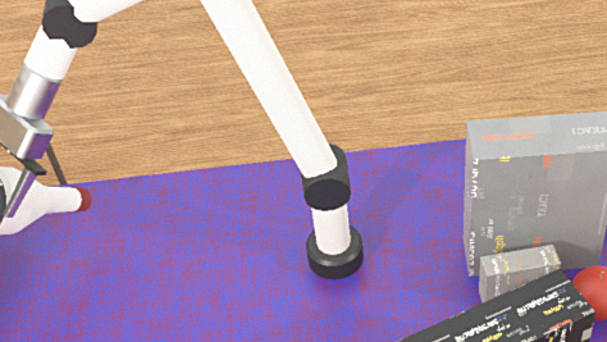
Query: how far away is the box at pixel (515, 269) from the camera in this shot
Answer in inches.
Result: 41.2
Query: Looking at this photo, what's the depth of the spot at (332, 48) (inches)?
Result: 103.4
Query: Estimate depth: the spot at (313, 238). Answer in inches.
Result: 45.5
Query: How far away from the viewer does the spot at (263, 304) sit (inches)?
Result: 44.8
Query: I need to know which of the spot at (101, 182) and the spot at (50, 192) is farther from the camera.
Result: spot at (101, 182)
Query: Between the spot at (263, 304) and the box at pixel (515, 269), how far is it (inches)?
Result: 12.2
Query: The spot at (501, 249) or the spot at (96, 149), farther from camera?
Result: spot at (96, 149)
